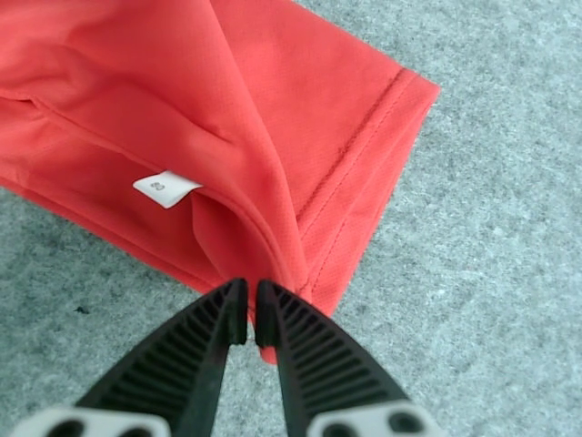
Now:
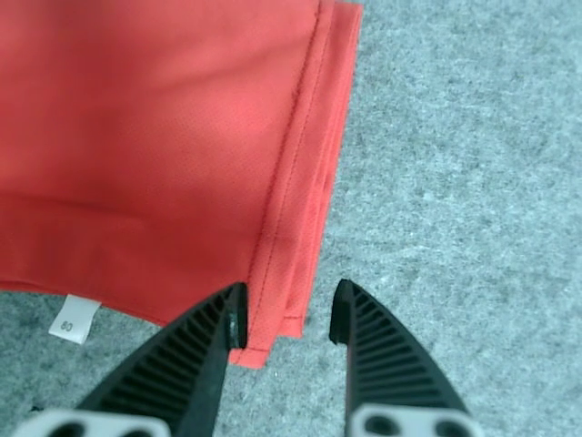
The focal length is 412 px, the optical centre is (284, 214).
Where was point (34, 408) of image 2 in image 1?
[78, 309]
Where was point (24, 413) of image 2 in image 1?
[67, 311]
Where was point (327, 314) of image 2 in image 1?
[382, 307]
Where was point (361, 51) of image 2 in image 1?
[470, 93]
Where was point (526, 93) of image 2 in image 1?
out of view
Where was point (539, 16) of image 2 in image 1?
out of view
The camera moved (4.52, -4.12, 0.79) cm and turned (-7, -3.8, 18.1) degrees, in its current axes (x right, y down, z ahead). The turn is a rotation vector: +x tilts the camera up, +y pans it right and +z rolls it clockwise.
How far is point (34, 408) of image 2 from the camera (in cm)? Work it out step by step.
Same point in image 1: (78, 309)
Lens distortion: small
With the camera's turn undone = (78, 309) rotated by (7, 3.8, -18.1) degrees = (145, 308)
Parallax in x = 145 - 34 = 111 px
Pixels from centre = 145 - 284 = -139 px
Depth = (focal length * move right - pixels from centre * move ahead) / parallax = (412 * 4.52 - (-139) * 0.79) / 111 = (1862.24 - (-109.81)) / 111 = 1972.05 / 111 = 17.8 cm
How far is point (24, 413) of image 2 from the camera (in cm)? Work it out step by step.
Same point in image 1: (67, 311)
Lens distortion: small
With the camera's turn undone = (67, 311) rotated by (7, 3.8, -18.1) degrees = (136, 312)
Parallax in x = 136 - 24 = 112 px
Pixels from centre = 136 - 284 = -148 px
Depth = (focal length * move right - pixels from centre * move ahead) / parallax = (412 * 4.52 - (-148) * 0.79) / 112 = (1862.24 - (-116.92)) / 112 = 1979.16 / 112 = 17.7 cm
